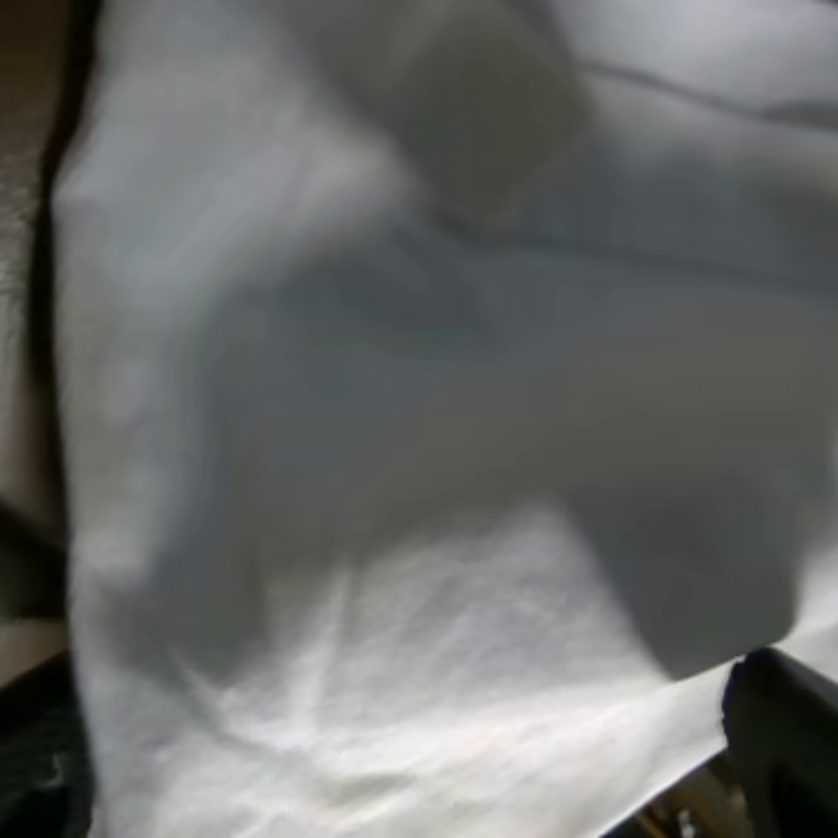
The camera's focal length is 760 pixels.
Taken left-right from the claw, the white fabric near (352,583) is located 0.6 centimetres left.
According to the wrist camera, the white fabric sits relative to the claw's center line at 2.0 centimetres up.
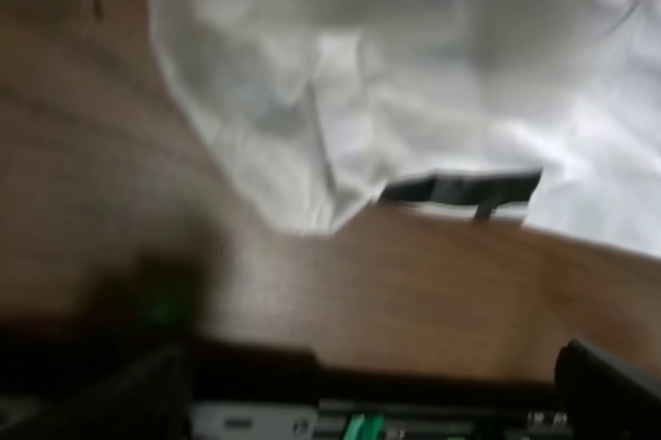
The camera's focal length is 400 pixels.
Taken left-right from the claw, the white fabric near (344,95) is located 1.4 centimetres left.
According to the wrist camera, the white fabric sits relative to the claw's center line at 4.3 centimetres up.
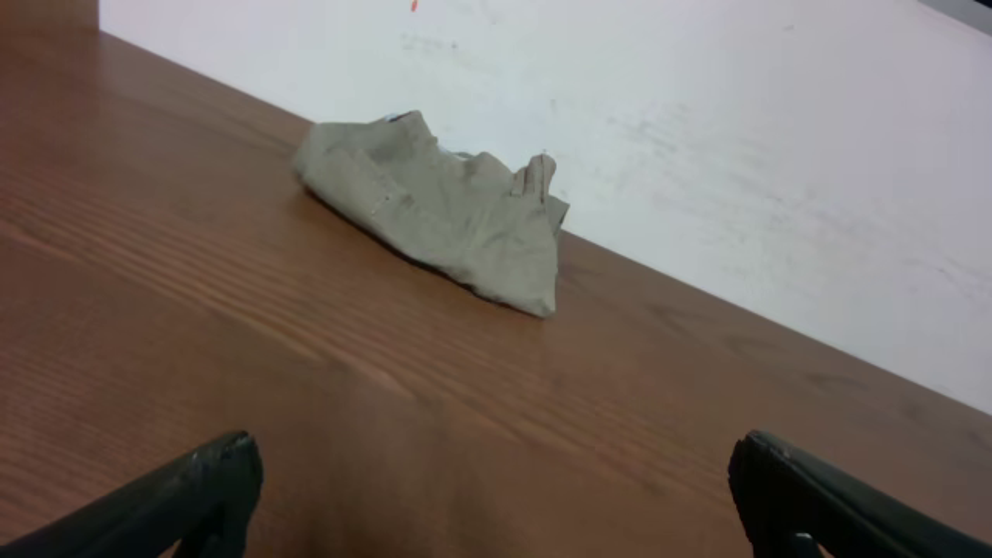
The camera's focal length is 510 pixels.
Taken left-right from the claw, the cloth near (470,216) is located 2.7 centimetres left.
